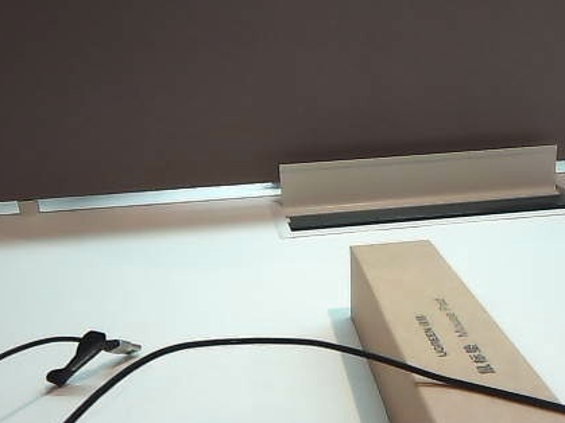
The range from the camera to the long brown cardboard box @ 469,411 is 287 mm.
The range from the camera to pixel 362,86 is 782 mm.
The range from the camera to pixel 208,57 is 749 mm.
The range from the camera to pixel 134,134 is 776 mm.
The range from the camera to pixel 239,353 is 467 mm.
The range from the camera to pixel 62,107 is 755 mm.
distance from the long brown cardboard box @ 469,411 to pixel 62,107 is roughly 627 mm
